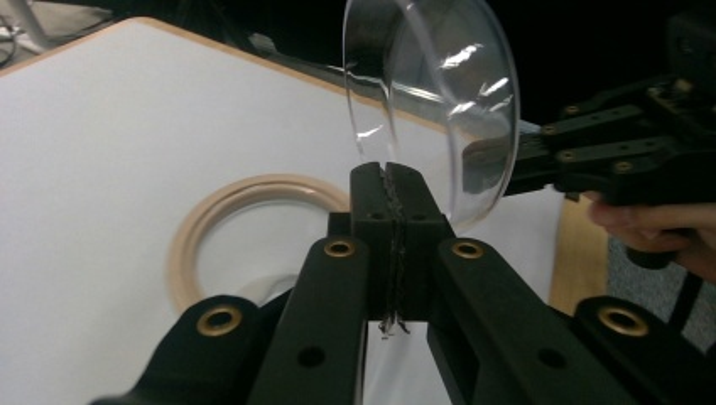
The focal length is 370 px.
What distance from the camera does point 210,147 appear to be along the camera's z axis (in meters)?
0.31

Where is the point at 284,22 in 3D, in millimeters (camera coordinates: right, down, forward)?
(-255, -623, 1263)

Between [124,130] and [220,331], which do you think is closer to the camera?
[220,331]

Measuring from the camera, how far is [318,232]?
10.29 inches

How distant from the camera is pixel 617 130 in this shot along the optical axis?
18.9cm

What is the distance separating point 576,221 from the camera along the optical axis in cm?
29.9

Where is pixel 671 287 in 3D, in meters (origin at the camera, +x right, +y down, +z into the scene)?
(0.830, 0.226, 0.963)

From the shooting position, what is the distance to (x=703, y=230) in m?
0.18

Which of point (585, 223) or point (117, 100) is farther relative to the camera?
point (117, 100)

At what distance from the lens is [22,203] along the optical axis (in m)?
0.25

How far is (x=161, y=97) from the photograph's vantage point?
0.34m

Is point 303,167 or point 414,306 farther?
point 303,167

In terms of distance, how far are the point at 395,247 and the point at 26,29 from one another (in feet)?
6.70

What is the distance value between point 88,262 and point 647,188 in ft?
1.03

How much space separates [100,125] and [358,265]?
0.34 m

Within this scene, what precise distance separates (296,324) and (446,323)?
35mm

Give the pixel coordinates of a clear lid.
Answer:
[434,102]

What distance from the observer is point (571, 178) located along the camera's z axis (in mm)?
189
